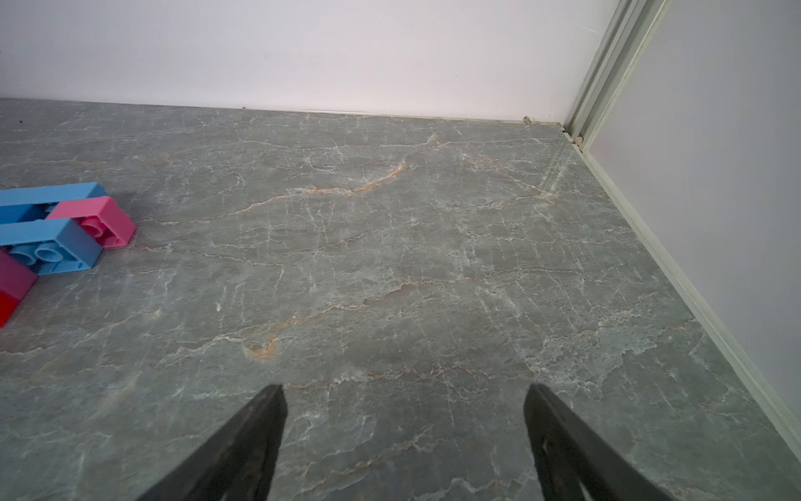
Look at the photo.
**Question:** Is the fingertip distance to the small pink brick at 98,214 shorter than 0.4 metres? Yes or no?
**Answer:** Yes.

